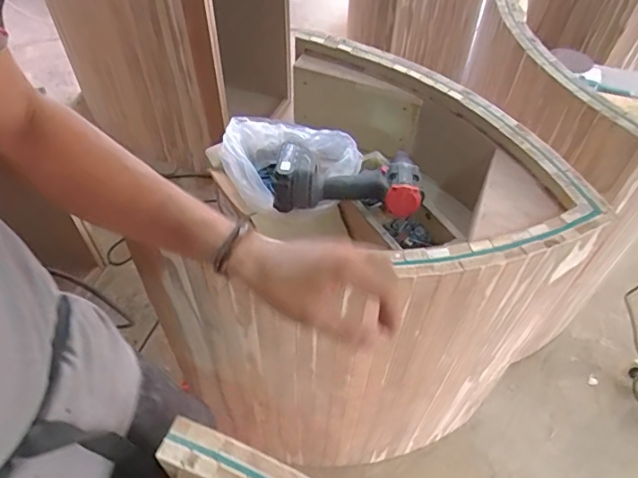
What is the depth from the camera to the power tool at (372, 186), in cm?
80.0
